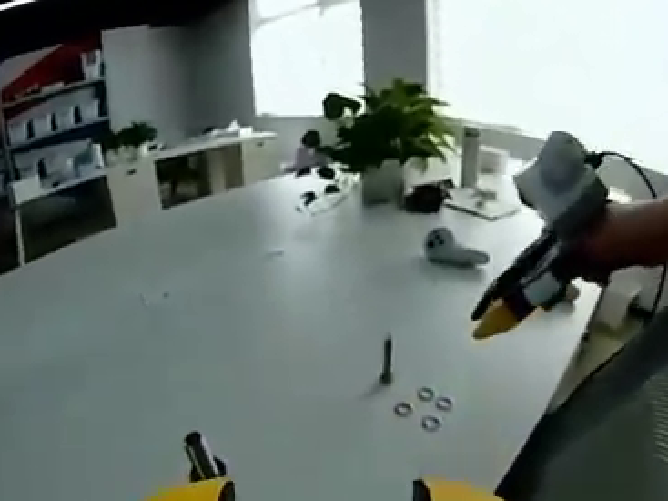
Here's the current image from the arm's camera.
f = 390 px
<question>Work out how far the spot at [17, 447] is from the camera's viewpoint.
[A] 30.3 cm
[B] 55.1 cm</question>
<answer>[A] 30.3 cm</answer>
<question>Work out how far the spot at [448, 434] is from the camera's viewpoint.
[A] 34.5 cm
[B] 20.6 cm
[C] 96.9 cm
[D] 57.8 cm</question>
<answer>[A] 34.5 cm</answer>
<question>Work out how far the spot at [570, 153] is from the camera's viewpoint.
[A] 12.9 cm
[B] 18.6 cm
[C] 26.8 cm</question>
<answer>[C] 26.8 cm</answer>
